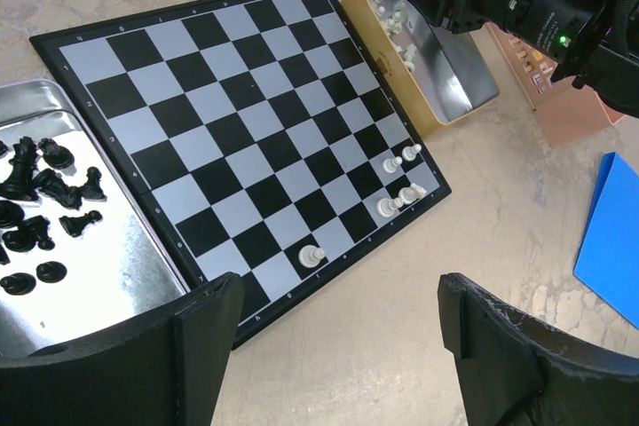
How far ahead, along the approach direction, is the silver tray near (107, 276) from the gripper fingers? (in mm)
77 mm.

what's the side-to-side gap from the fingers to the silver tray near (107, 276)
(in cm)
Left 18.6 cm.

